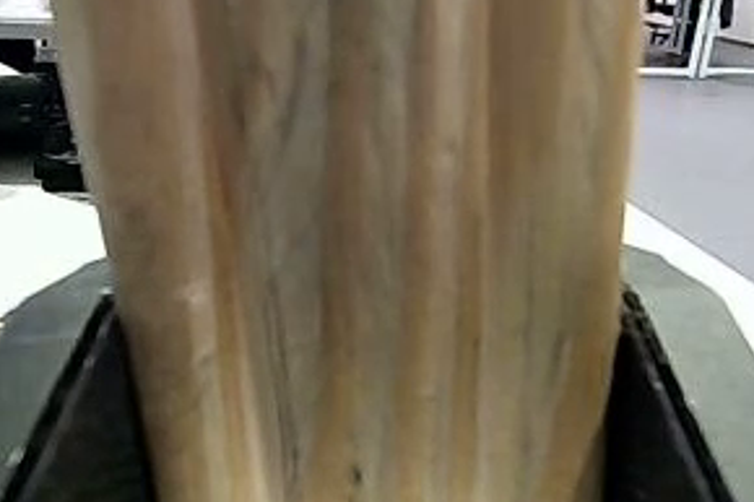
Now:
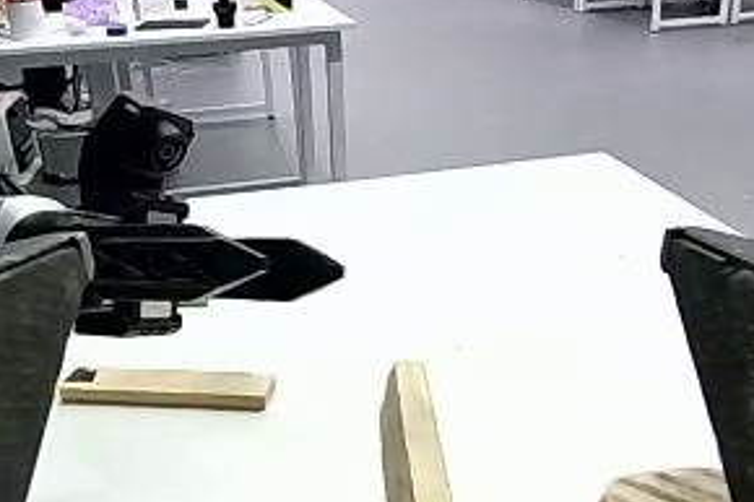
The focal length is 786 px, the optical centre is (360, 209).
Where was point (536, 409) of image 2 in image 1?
hidden
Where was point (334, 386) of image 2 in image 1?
hidden
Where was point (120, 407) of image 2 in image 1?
hidden
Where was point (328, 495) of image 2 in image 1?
hidden
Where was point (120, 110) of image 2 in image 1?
moved
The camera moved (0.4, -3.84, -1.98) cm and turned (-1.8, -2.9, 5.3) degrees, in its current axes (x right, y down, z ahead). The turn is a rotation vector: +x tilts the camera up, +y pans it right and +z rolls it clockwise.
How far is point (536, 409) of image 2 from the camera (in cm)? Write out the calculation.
In image 1: hidden, so can't triangulate
Depth ≈ 47.3 cm
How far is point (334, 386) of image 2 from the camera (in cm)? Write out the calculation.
In image 1: hidden, so can't triangulate
Depth ≈ 51.1 cm
